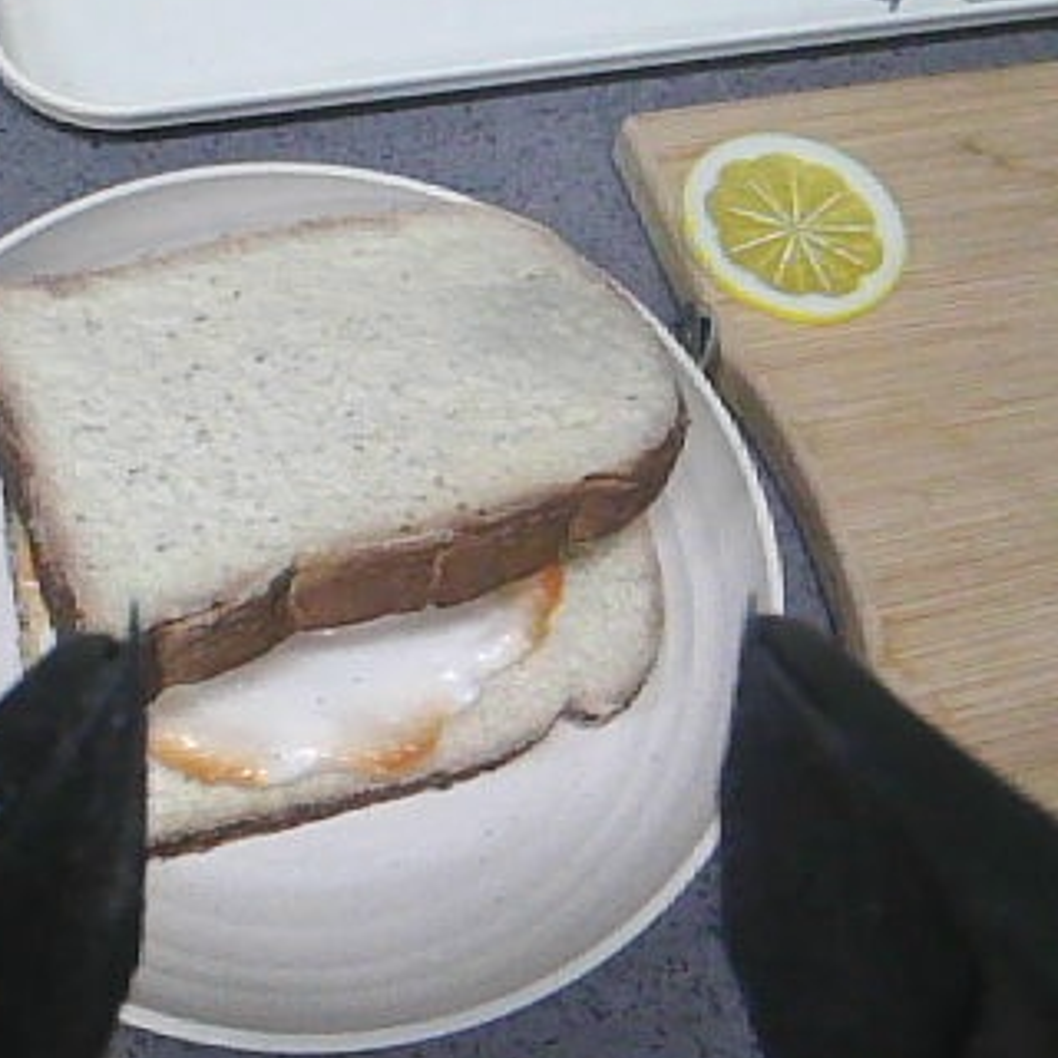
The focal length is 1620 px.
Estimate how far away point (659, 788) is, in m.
0.331
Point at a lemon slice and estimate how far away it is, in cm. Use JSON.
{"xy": [791, 223], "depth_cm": 41.0}
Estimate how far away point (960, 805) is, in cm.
8.8
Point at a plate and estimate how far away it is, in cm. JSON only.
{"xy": [421, 917], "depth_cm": 31.3}
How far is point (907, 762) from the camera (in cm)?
9.3
